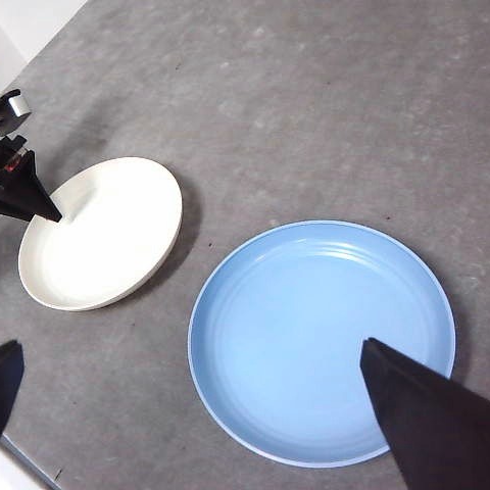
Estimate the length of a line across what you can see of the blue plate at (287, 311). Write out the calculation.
Physical span ≈ 19.5 cm
Edge pixels: (236, 438), (397, 242)
Span in pixels = √((397 - 236)² + (438 - 242)²) = 254 px
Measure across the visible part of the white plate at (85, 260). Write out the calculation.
Physical span ≈ 19.4 cm
Edge pixels: (36, 299), (166, 169)
Span in pixels = √((166 - 36)² + (299 - 169)²) = 184 px
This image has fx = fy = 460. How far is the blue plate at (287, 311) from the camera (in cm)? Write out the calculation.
Depth = focal length · physical span / span in pixels = 460 · 19.5 / 254 = 35.3 cm
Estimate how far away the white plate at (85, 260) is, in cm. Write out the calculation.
Depth = focal length · physical span / span in pixels = 460 · 19.4 / 184 = 48.5 cm
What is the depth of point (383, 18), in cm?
55.4
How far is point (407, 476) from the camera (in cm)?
10.2
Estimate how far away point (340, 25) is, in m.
0.58
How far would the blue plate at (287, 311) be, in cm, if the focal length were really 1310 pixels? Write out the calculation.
Depth = focal length · physical span / span in pixels = 1310 · 19.5 / 254 = 100.6 cm
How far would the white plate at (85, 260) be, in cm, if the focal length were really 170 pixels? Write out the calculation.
Depth = focal length · physical span / span in pixels = 170 · 19.4 / 184 = 17.9 cm
